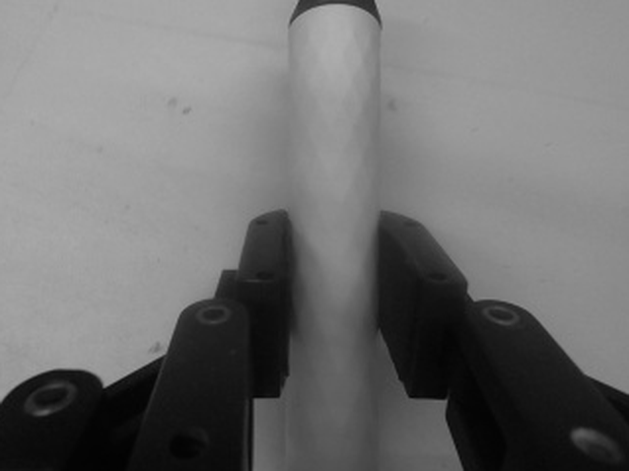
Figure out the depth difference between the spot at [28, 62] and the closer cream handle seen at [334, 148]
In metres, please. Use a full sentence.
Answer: The extra depth of the spot at [28, 62] over the cream handle seen at [334, 148] is 0.060 metres.
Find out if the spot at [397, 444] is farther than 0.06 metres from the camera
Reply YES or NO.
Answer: YES
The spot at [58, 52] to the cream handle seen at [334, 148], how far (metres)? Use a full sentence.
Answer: A string stretched from the spot at [58, 52] to the cream handle seen at [334, 148] would measure 0.126 metres.
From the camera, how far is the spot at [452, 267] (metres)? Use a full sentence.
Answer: The distance between the lens and the spot at [452, 267] is 0.080 metres.
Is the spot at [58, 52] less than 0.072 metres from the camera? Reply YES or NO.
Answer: NO
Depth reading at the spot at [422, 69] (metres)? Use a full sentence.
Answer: Seen from the camera, the spot at [422, 69] lies at a depth of 0.152 metres.
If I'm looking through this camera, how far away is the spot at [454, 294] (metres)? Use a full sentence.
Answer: The spot at [454, 294] has a depth from the camera of 0.075 metres.
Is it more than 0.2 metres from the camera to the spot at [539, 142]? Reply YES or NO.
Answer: NO
